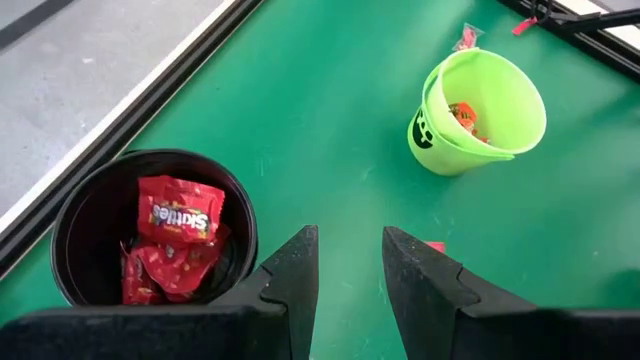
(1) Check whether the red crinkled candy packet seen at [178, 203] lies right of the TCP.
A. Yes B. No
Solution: B
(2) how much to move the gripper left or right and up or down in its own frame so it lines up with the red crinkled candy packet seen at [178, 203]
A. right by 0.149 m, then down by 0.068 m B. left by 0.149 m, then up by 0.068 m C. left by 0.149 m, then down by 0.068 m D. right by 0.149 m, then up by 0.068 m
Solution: C
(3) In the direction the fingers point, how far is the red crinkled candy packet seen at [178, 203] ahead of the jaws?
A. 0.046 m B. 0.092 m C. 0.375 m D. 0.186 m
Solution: D
